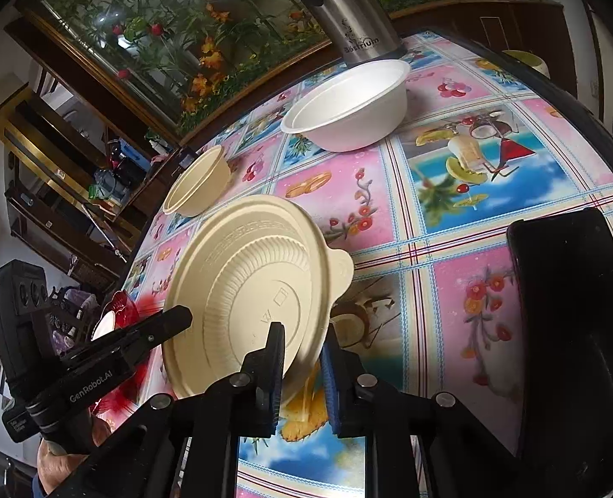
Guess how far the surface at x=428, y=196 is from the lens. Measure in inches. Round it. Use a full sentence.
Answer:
The camera is separated from the surface at x=428, y=196 by 7 in.
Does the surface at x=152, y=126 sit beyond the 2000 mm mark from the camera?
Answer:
no
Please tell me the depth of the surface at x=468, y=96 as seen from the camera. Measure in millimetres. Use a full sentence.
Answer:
The camera sees the surface at x=468, y=96 at a depth of 201 mm.
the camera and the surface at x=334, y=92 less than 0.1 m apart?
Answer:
no
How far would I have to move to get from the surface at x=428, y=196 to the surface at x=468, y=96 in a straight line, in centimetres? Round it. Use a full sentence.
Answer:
Between the surface at x=428, y=196 and the surface at x=468, y=96, the distance is 16 cm.
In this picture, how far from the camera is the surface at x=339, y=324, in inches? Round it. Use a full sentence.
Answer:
The camera is separated from the surface at x=339, y=324 by 6 in.
